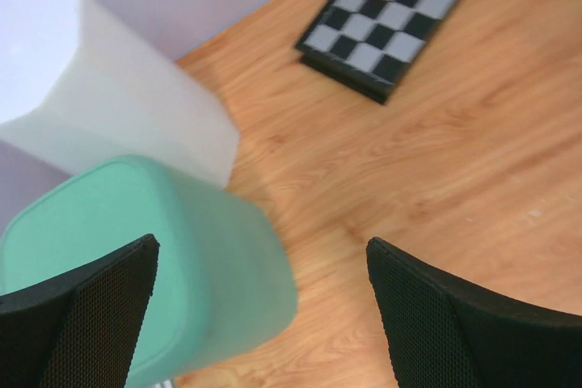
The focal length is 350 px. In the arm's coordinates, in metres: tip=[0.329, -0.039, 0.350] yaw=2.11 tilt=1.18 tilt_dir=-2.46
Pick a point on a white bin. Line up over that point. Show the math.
White bin: at (66, 86)
Where the gripper would land: (347, 280)
Gap right in the image ≈ -0.194 m
Gap up in the image ≈ 0.144 m
Image right, in the arm's axes = (cos(yaw), sin(yaw)) = (cos(2.11), sin(2.11)) = (-0.513, 0.858)
Image up, in the arm's axes = (-sin(yaw), cos(yaw)) = (-0.858, -0.513)
Move = gap right × image right + gap up × image up = -0.194 × (-0.513, 0.858) + 0.144 × (-0.858, -0.513) = (-0.024, -0.240) m
Goal = tip + move = (0.329, -0.039) + (-0.024, -0.240) = (0.305, -0.279) m
Distance to move = √((-0.024)² + (-0.240)²) = 0.241 m
Already lined up (within 0.02 m)? 0.241 ≥ 0.02, so no
